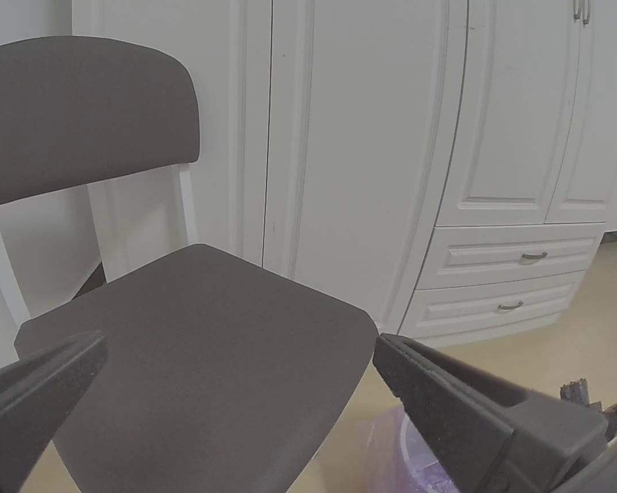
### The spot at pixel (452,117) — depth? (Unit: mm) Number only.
577

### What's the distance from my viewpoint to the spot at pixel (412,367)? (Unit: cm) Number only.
8.5

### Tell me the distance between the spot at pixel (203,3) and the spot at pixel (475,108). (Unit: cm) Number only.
59.1

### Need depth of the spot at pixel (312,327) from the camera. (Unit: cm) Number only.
39.8

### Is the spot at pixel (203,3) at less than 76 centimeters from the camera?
yes

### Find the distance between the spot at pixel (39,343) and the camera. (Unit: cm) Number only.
27.4

